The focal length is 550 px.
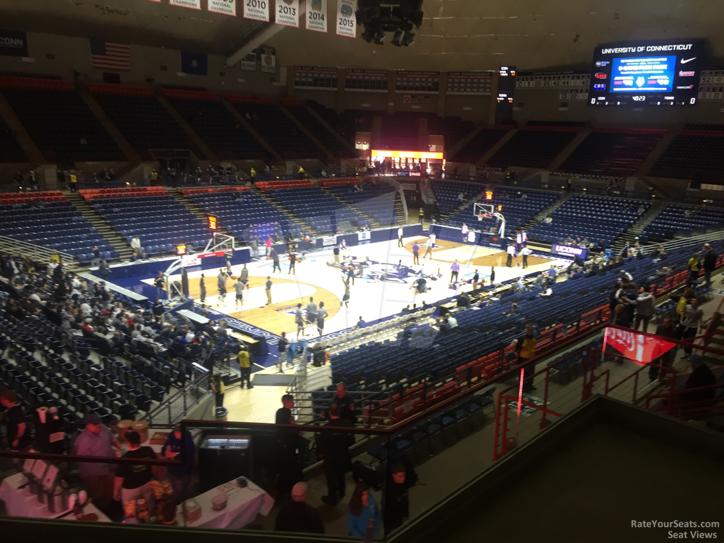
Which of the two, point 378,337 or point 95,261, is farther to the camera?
point 95,261

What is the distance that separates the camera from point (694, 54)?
100ft

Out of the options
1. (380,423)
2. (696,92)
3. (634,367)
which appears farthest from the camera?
(696,92)

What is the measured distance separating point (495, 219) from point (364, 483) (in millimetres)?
32876

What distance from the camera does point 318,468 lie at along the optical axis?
15.4ft

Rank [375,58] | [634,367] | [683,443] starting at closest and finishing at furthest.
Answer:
[683,443]
[634,367]
[375,58]

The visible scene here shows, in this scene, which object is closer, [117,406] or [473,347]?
[117,406]

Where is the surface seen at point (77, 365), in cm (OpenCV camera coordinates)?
(-586, 195, 1141)

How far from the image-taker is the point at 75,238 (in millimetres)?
24516

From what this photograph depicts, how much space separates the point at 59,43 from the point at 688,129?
131ft

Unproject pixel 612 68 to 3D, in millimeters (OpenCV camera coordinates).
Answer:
(15099, -12262, 33375)

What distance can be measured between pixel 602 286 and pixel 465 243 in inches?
661

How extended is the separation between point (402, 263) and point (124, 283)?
512 inches

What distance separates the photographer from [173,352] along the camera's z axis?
515 inches

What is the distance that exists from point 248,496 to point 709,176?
117ft

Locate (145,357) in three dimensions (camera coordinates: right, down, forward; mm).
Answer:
(-4873, 1930, 12461)

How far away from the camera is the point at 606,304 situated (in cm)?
1491

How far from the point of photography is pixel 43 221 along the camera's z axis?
80.3 ft

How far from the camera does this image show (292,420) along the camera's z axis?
25.0 ft

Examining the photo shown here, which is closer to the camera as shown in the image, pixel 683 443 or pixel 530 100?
pixel 683 443

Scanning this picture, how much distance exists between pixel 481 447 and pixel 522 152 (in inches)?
1491

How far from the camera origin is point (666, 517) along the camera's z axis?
4.45m

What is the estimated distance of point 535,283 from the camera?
2145 centimetres
